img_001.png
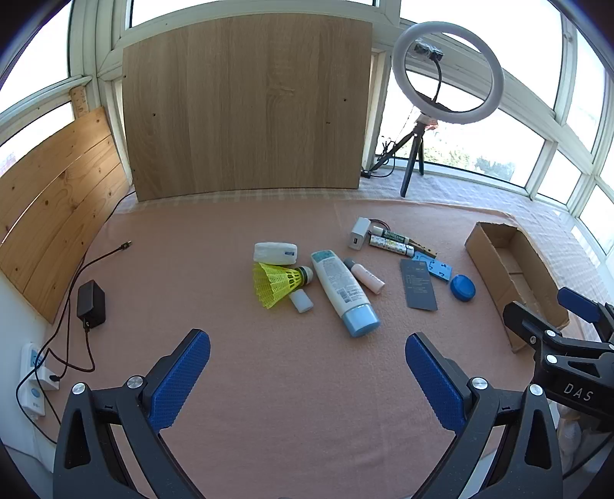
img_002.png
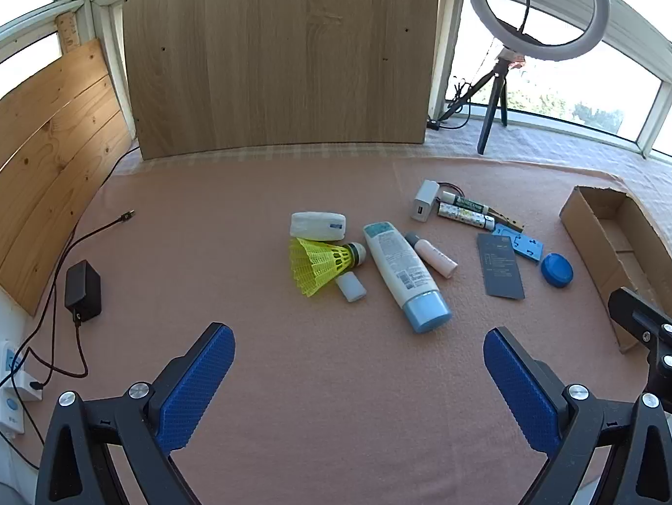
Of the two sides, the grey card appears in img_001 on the right.
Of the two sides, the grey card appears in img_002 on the right.
